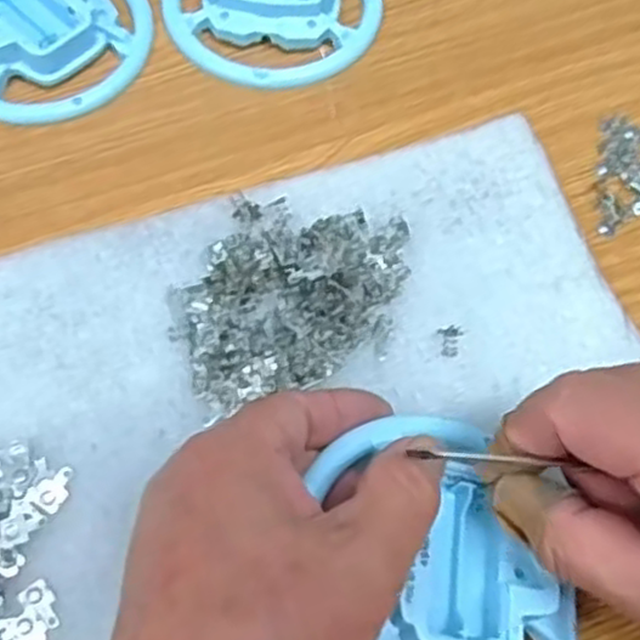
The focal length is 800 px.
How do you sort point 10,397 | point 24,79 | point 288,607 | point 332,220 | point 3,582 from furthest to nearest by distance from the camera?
1. point 24,79
2. point 332,220
3. point 10,397
4. point 3,582
5. point 288,607

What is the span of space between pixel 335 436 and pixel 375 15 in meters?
0.22

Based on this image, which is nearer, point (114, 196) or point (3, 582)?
point (3, 582)

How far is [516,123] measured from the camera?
1.190 feet

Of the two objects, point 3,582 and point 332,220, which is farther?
point 332,220

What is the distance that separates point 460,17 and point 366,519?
279mm

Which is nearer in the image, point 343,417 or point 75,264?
point 343,417

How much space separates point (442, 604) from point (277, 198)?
170 mm

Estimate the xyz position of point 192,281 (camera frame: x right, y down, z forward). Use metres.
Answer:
(-0.050, -0.015, 0.312)

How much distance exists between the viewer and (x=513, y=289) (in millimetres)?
329

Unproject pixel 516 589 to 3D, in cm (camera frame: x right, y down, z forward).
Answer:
(6.1, 8.4, 25.2)

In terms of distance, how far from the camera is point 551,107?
0.38m

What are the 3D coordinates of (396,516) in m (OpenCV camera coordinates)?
(0.021, 0.054, 0.220)

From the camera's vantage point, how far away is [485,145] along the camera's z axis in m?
0.36

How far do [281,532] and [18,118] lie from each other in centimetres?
24.2

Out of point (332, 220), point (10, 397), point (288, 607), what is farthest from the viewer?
point (332, 220)

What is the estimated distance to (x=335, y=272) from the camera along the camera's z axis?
1.028 feet

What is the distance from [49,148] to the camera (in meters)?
0.35

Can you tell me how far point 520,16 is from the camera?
1.328 ft

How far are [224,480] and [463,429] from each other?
0.355ft

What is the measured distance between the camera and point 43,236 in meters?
0.32

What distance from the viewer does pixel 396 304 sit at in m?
0.32

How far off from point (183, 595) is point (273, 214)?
17.6 centimetres
